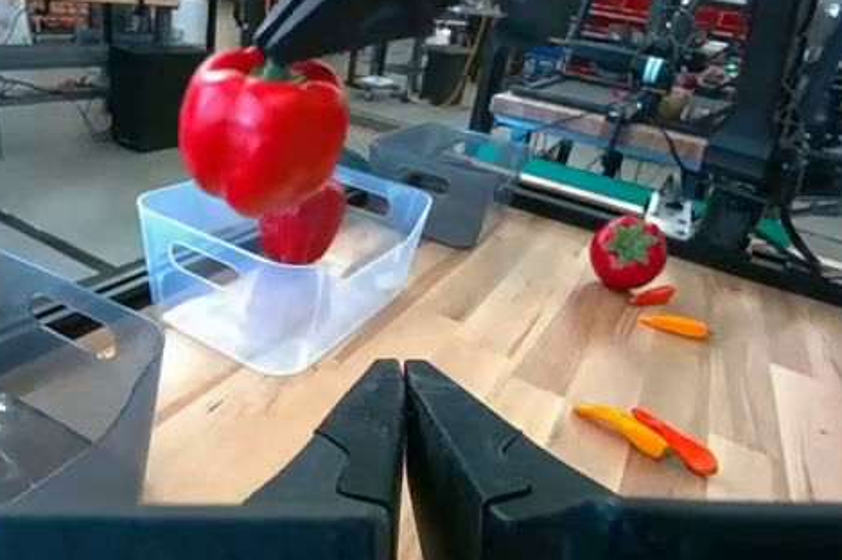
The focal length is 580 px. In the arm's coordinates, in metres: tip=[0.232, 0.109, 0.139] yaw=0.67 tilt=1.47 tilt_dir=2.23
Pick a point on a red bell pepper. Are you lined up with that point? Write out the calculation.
Red bell pepper: pixel (300, 228)
Where the gripper would land, going straight down: below the picture
Offset right in the picture ≈ -0.040 m
Offset up in the picture ≈ 0.323 m
Picture right, in the arm's axes = (cos(yaw), sin(yaw)) = (cos(0.67), sin(0.67)) = (0.784, 0.621)
Picture up, in the arm's axes = (-sin(yaw), cos(yaw)) = (-0.621, 0.784)
Move = offset right × picture right + offset up × picture up = -0.040 × (0.784, 0.621) + 0.323 × (-0.621, 0.784) = (-0.232, 0.228) m
Goal = tip + move = (0.232, 0.109) + (-0.232, 0.228) = (0.000, 0.337) m
Length of the move = √((-0.232)² + 0.228²) = 0.325 m
Lined up (within 0.02 m)? 0.325 ≥ 0.02, so no
